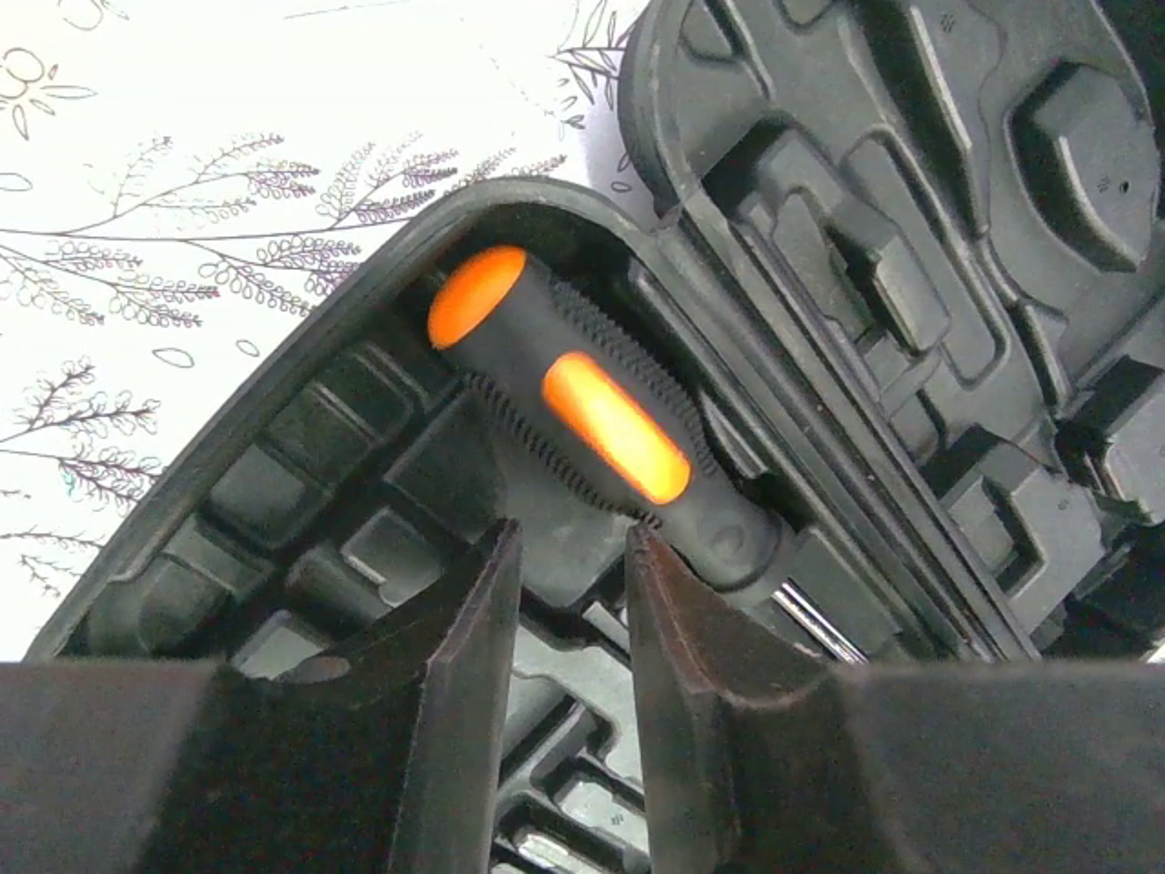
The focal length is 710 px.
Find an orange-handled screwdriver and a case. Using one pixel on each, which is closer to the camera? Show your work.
Orange-handled screwdriver: at (579, 392), depth ≈ 13.0 cm
Case: at (896, 277), depth ≈ 15.7 cm
Compare the depths: 13.0 < 15.7
Closer to the camera: orange-handled screwdriver
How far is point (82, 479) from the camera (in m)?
0.136
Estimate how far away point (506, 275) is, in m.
0.125
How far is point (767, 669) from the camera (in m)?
0.074
